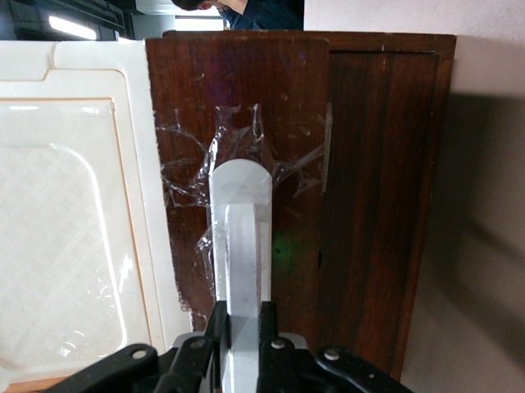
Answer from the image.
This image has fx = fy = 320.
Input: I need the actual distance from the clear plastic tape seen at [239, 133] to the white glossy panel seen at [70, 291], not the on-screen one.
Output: 9.0 inches.
